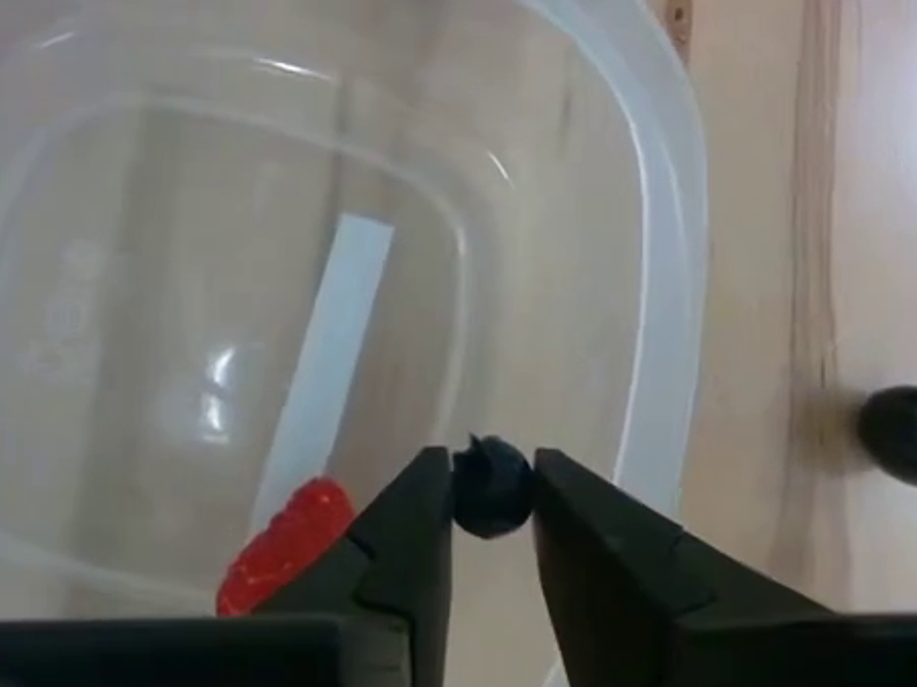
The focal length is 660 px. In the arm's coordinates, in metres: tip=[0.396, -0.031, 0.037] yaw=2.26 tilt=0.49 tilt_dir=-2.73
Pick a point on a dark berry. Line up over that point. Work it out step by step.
Dark berry: pixel (491, 488)
Where the gripper would land: (507, 477)
Offset right in the picture ≈ -0.004 m
Offset up in the picture ≈ -0.002 m
Picture right, in the arm's axes = (cos(yaw), sin(yaw)) = (cos(2.26), sin(2.26)) = (-0.636, 0.772)
Picture up, in the arm's axes = (-sin(yaw), cos(yaw)) = (-0.772, -0.636)
Move = offset right × picture right + offset up × picture up = -0.004 × (-0.636, 0.772) + (-0.002) × (-0.772, -0.636) = (0.004, -0.002) m
Goal = tip + move = (0.396, -0.031) + (0.004, -0.002) = (0.400, -0.033) m
Length of the move = √(0.004² + (-0.002)²) = 0.004 m
Lined up before the move (within 0.02 m)? 0.004 < 0.02, so yes
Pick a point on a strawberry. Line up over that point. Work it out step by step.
Strawberry: pixel (289, 547)
Where the gripper would land: (507, 477)
Offset right in the picture ≈ -0.036 m
Offset up in the picture ≈ -0.014 m
Picture right, in the arm's axes = (cos(yaw), sin(yaw)) = (cos(2.26), sin(2.26)) = (-0.636, 0.772)
Picture up, in the arm's axes = (-sin(yaw), cos(yaw)) = (-0.772, -0.636)
Move = offset right × picture right + offset up × picture up = -0.036 × (-0.636, 0.772) + (-0.014) × (-0.772, -0.636) = (0.034, -0.019) m
Goal = tip + move = (0.396, -0.031) + (0.034, -0.019) = (0.430, -0.050) m
Length of the move = √(0.034² + (-0.019)²) = 0.039 m
Lined up before the move (within 0.02 m)? 0.039 ≥ 0.02, so no
